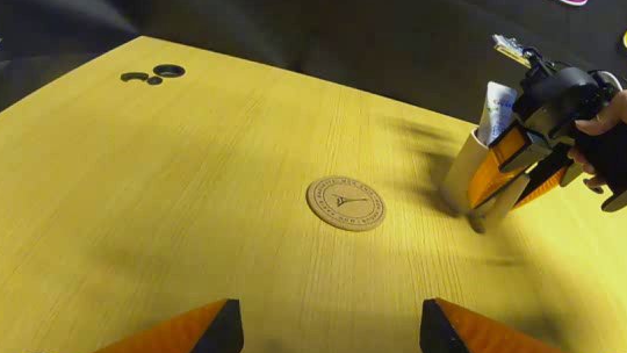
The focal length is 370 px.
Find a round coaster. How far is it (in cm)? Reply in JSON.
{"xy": [345, 202], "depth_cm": 37.8}
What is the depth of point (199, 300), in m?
0.227
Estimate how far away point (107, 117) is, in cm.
37.3
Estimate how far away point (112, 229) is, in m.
0.251
